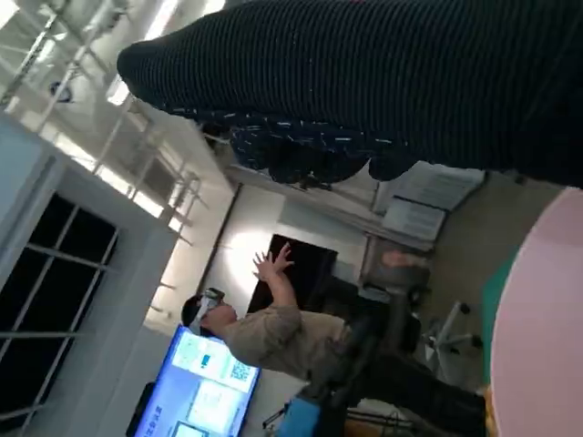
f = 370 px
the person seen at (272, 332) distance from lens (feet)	4
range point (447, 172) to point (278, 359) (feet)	6
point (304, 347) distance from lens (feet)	4
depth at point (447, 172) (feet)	8
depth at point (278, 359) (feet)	4
